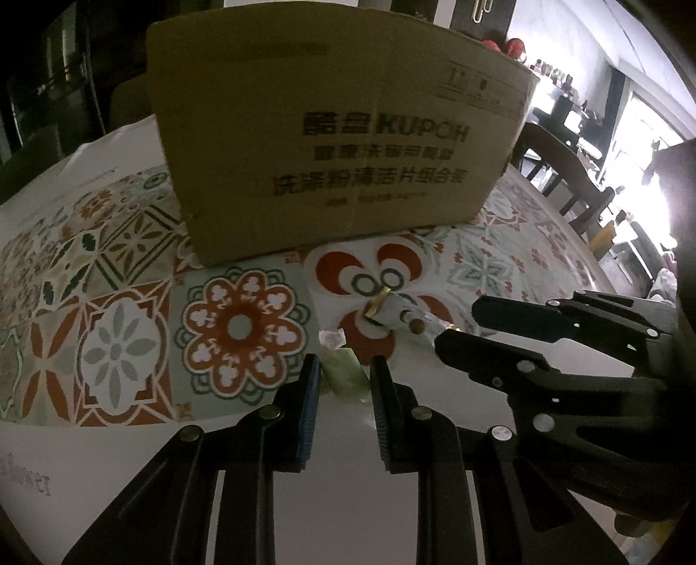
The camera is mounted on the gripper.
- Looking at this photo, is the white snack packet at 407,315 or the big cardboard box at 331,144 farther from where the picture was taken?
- the white snack packet
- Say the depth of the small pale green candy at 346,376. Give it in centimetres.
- 11.8 cm
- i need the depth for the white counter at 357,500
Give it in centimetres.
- 10.1 cm
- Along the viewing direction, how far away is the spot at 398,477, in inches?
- 4.3 in
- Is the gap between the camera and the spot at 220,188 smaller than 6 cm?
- no
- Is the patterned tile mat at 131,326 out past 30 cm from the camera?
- no
